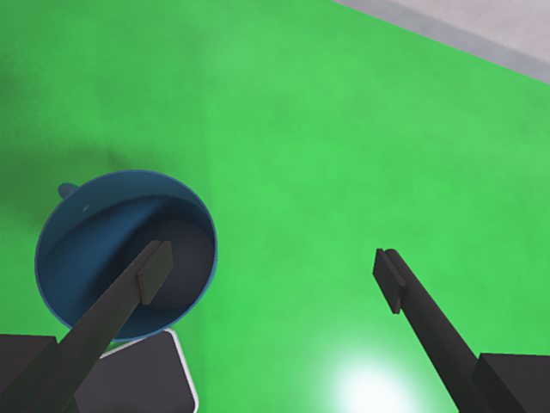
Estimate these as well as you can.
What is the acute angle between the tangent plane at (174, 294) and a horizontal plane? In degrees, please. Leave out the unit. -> 0
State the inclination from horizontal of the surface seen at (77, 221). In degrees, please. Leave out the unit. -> 89
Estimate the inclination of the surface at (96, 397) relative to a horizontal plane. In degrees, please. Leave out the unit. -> 0
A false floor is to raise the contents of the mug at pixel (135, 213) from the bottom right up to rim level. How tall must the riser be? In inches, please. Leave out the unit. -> 4.7
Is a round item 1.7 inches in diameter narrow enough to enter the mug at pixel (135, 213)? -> yes
